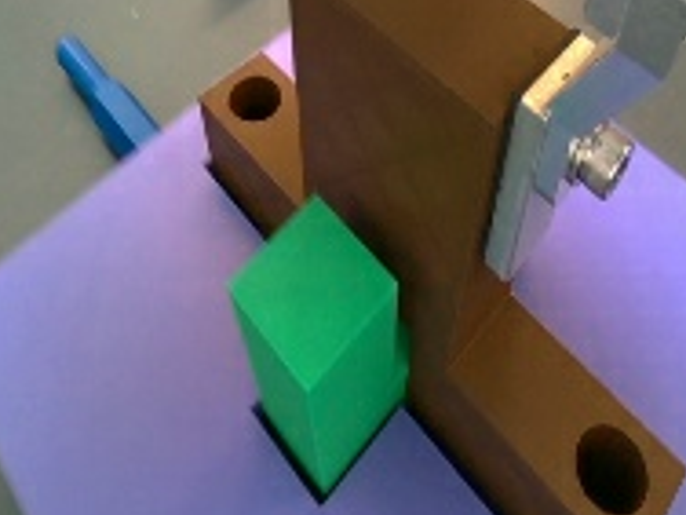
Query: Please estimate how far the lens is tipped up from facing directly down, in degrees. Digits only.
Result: 35
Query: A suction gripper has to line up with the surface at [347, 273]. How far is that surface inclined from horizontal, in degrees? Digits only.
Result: 3
